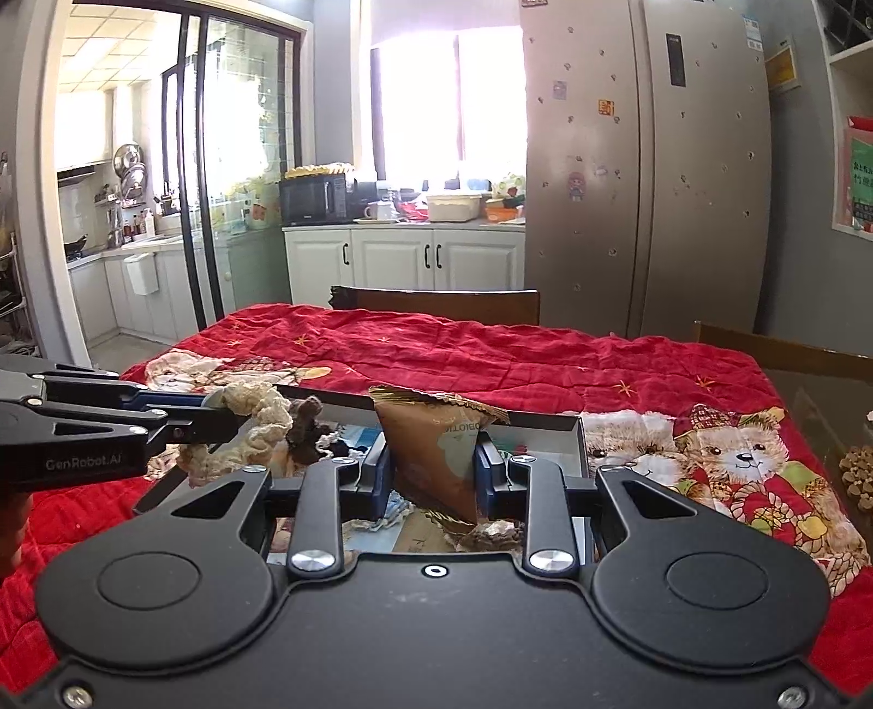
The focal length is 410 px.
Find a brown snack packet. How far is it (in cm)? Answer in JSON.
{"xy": [431, 432], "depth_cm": 12.5}
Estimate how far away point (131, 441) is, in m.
0.122
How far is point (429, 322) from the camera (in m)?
0.636
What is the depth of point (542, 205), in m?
1.295
